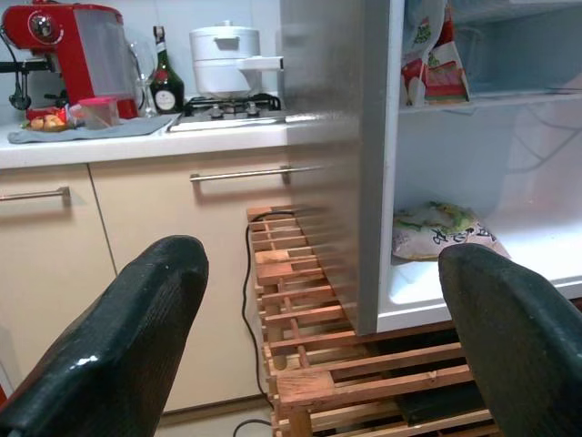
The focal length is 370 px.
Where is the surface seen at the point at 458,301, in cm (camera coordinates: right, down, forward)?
(4.1, 2.1, 9.2)

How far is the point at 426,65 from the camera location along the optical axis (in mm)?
393

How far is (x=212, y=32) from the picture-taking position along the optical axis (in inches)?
35.60

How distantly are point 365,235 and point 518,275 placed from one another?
28.0cm

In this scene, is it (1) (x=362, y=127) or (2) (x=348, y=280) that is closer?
(1) (x=362, y=127)

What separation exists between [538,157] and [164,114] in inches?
36.47

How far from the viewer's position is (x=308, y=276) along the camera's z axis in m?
0.523

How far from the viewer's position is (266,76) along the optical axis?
1020mm

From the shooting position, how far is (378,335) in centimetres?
40.7

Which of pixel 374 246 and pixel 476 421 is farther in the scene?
pixel 476 421

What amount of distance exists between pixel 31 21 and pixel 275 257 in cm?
84.2

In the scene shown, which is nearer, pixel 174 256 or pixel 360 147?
pixel 174 256

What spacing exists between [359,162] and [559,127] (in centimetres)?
40.6

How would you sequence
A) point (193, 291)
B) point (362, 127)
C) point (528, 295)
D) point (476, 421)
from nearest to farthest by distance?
point (528, 295), point (193, 291), point (362, 127), point (476, 421)

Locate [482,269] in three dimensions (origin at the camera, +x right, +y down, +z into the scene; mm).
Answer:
(42, 11, 81)

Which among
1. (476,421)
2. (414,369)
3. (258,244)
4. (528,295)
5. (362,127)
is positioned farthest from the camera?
(258,244)

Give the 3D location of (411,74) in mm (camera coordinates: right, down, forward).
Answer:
(130, -159, 405)

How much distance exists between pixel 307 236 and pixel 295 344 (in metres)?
0.248

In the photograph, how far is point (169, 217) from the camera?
2.476ft

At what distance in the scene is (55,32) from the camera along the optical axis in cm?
88.2

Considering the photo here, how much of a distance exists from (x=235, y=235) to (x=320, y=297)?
35.4 cm

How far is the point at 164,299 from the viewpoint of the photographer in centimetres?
7.1

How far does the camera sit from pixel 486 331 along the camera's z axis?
78 millimetres
